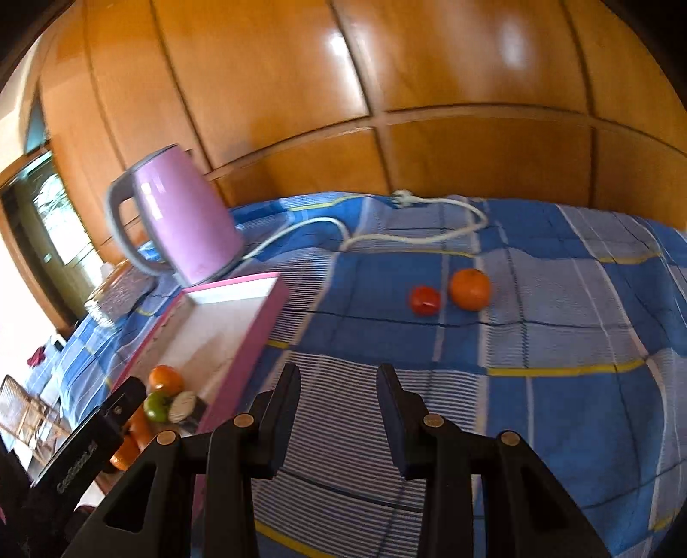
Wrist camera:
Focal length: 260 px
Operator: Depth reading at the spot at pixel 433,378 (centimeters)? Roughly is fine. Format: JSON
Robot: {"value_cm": 18}
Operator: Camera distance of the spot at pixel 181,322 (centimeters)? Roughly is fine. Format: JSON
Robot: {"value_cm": 34}
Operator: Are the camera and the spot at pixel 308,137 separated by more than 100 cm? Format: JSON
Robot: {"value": false}
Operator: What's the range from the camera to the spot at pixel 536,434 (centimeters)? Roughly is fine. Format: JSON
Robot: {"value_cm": 12}
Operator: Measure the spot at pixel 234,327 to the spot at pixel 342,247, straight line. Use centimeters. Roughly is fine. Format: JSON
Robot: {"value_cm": 16}
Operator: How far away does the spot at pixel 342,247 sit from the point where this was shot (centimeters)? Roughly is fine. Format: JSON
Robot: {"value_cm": 32}
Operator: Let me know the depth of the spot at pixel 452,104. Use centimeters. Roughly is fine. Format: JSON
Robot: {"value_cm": 30}
